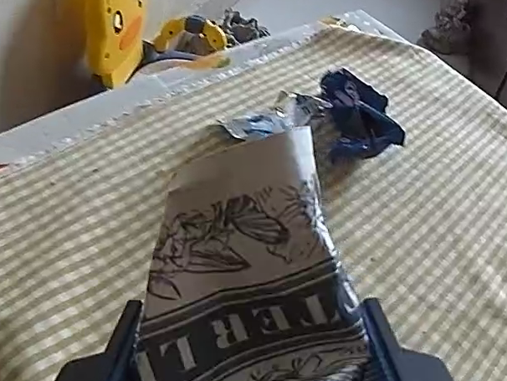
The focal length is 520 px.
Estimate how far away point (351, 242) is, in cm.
36.5
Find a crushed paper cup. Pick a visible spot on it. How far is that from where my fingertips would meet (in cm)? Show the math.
Where the fingertips would meet: at (254, 317), depth ~ 13.1 cm
Crushed paper cup: at (242, 316), depth ~ 9.6 cm
Ahead = object depth - fingertip depth = 9.6 - 13.1 = -3.5 cm
Right of the fingertips ~ -0.2 cm
Down from the fingertips ~ -0.9 cm
Distance = sqrt(ahead**2 + right**2 + down**2) = sqrt((-3.5)**2 + (-0.2)**2 + (-0.9)**2) = 3.6 cm
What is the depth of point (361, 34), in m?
0.55
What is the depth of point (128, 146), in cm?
38.8
